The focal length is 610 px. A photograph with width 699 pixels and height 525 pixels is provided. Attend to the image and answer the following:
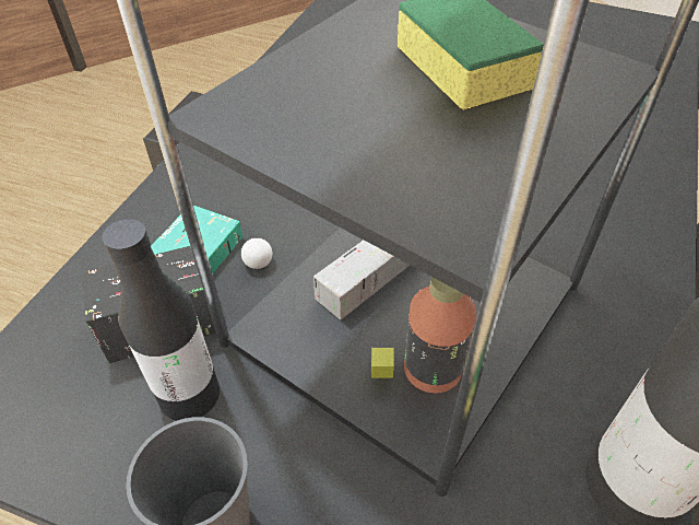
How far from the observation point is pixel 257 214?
2.610 feet

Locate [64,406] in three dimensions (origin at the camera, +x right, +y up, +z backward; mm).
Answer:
(-280, -141, -618)

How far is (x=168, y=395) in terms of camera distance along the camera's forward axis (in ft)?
1.86

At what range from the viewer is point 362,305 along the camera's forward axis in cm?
68.1

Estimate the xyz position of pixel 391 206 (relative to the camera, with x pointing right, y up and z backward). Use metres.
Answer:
(0.027, 0.036, -0.389)

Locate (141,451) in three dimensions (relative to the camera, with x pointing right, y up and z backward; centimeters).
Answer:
(-15.5, -14.1, -46.5)

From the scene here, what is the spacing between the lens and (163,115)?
0.44 metres

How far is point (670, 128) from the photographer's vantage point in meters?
0.92

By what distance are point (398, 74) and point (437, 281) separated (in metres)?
0.17

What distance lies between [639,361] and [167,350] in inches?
18.89

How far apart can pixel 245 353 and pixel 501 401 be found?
27.0 cm

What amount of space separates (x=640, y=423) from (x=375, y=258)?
12.56 inches

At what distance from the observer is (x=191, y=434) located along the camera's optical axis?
49.2cm

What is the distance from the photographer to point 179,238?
0.73 metres

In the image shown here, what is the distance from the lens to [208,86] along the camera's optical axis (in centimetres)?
249.2

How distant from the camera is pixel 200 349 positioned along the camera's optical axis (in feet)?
1.81
